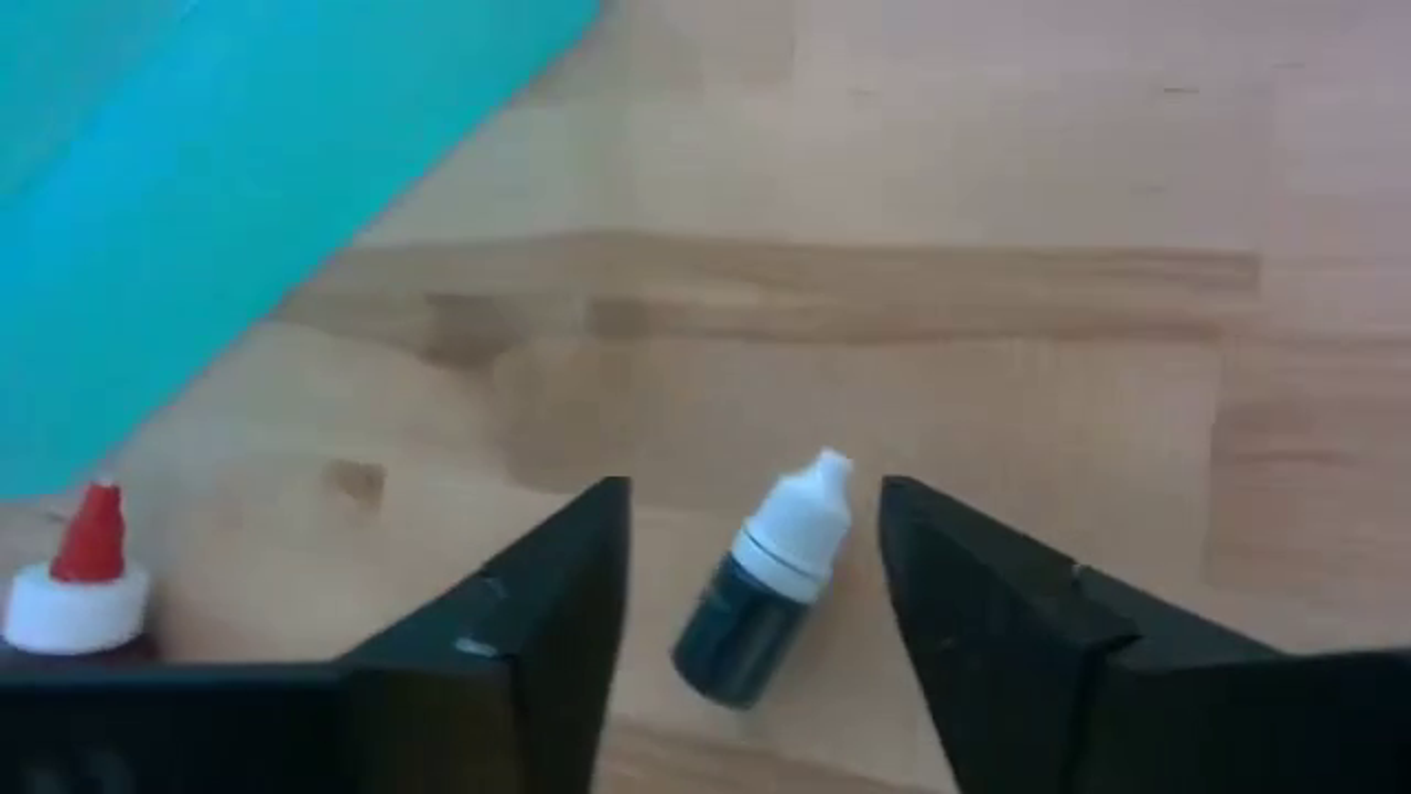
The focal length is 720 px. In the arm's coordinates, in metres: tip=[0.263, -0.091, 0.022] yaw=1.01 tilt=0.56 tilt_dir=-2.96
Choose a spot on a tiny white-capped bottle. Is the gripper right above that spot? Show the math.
Tiny white-capped bottle: pixel (772, 576)
Where the gripper would land: (800, 506)
Gap right in the picture ≈ -0.005 m
Gap up in the picture ≈ -0.011 m
Picture right, in the arm's axes = (cos(yaw), sin(yaw)) = (cos(1.01), sin(1.01)) = (0.532, 0.847)
Picture up, in the arm's axes = (-sin(yaw), cos(yaw)) = (-0.847, 0.532)
Move = gap right * picture right + gap up * picture up = -0.005 * (0.532, 0.847) + (-0.011) * (-0.847, 0.532) = (0.007, -0.010) m
Target = tip + move = (0.263, -0.091) + (0.007, -0.010) = (0.270, -0.101) m
Distance to move = sqrt(0.007^2 + (-0.010)^2) = 0.012 m
Lined up (within 0.02 m)? 0.012 < 0.02, so yes
